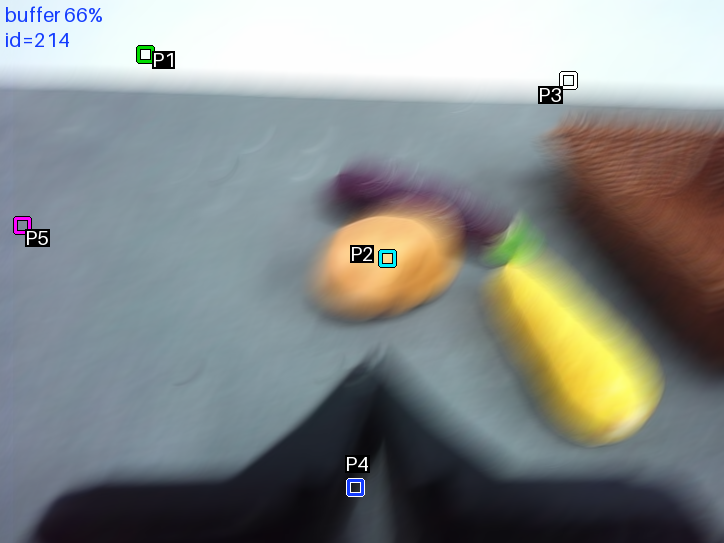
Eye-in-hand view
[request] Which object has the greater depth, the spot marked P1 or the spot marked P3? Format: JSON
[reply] {"result": "spot marked P3"}
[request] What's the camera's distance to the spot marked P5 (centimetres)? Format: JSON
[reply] {"result_cm": 36.9}
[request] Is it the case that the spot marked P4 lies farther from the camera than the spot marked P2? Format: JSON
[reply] {"result": false}
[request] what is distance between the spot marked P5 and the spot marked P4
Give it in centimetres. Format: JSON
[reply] {"result_cm": 36.9}
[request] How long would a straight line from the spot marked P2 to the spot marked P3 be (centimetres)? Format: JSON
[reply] {"result_cm": 62.9}
